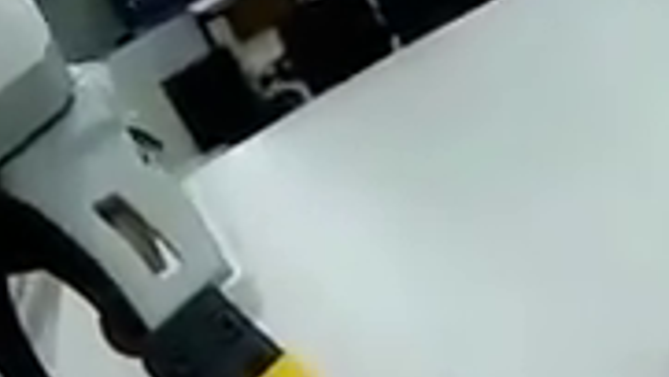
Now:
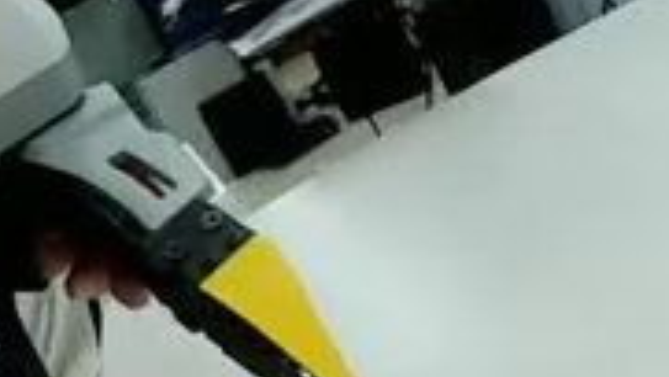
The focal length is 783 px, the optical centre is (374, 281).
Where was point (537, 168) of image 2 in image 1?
[492, 101]
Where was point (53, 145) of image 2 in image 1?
moved
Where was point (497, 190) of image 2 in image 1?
[451, 123]
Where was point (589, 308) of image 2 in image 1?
[541, 219]
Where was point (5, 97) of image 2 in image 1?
moved
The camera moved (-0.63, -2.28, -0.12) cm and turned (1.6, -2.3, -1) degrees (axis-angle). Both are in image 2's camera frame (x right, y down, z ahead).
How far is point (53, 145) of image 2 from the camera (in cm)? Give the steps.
In image 1: it moved, so can't triangulate
Estimated depth ≈ 20.8 cm
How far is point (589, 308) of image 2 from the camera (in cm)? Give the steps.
In image 1: (541, 219)
Lens distortion: small
Without the rotation = (541, 219) rotated by (-1.6, 2.3, 1) degrees = (575, 244)
Parallax in y = 244 − 308 = -64 px
Pixels from centre = 244 − 281 = -37 px
Depth = (focal length × move down − pixels from centre × move ahead) / parallax = (783 × (-2.28) − (-37) × (-0.12)) / (-64) = (-1785.24 − 4.44) / (-64) = -1789.68 / (-64) = 28.0 cm
